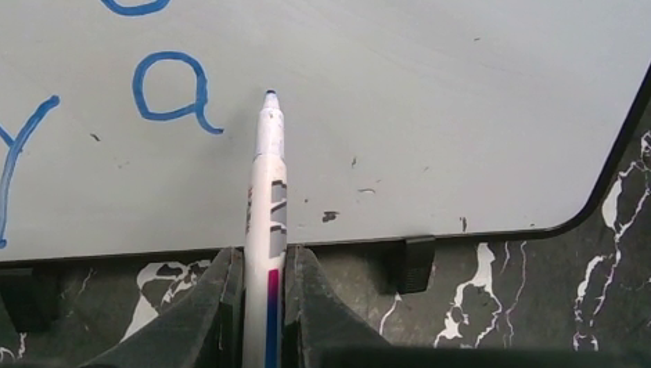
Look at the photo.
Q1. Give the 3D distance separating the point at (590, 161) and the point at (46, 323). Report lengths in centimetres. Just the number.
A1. 22.4

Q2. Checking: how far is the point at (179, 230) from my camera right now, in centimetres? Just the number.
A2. 23.1

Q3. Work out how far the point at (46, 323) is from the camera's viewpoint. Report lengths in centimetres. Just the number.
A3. 23.0

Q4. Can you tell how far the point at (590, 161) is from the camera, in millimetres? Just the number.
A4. 240

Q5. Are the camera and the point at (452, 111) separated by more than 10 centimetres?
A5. yes

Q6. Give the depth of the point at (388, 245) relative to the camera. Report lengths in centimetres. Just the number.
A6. 25.6

